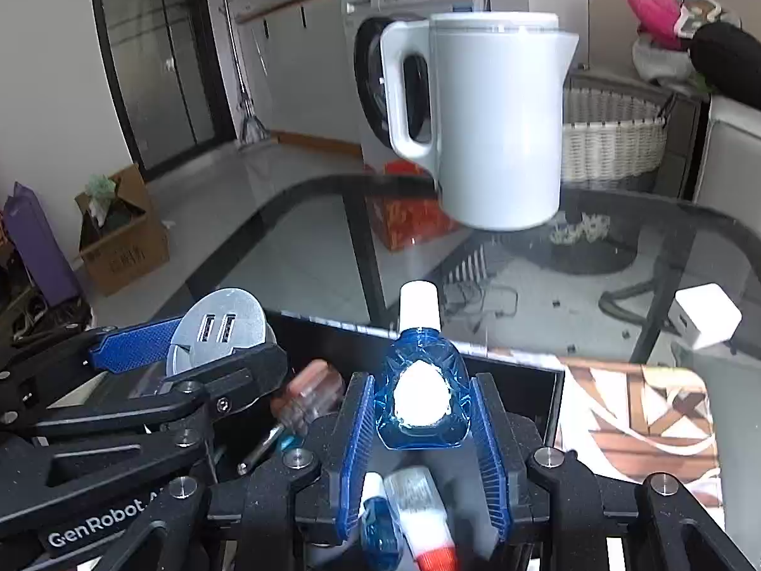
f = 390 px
For a 10 millimetres opening, is the small blue eye-drop bottle at (422, 386) narrow enough?
no

The small blue eye-drop bottle at (422, 386) and the white kettle: which of them is farther from the lens? Answer in a sentence.
Of the pair the small blue eye-drop bottle at (422, 386) and the white kettle, the one farther out is the white kettle.

Find the real distance, not the image one, between the small white charger at (704, 314) and the small blue eye-drop bottle at (422, 386). Answer in a sentence.
The actual distance between the small white charger at (704, 314) and the small blue eye-drop bottle at (422, 386) is close to 267 millimetres.

From where this photo was taken, how far away is the small white charger? Answer in a sentence.
Relative to the camera, the small white charger sits at a depth of 253 millimetres.

